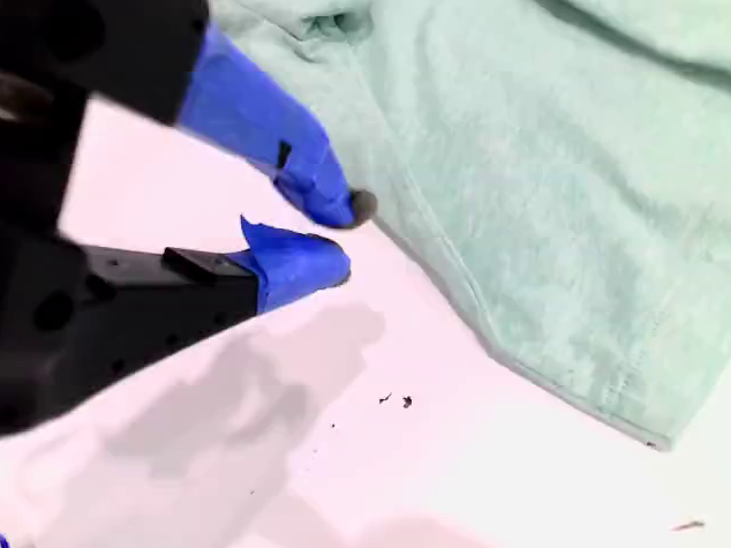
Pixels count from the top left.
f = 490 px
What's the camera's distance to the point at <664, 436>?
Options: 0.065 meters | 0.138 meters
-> 0.138 meters
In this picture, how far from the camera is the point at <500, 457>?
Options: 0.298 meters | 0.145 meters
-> 0.145 meters
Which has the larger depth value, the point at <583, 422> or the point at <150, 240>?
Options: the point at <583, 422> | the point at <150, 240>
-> the point at <150, 240>
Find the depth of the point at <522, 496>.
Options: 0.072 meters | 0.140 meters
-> 0.140 meters
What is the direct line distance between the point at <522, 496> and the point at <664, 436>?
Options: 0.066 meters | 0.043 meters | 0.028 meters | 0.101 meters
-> 0.043 meters
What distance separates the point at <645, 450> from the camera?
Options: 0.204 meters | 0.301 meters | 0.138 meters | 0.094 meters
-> 0.138 meters
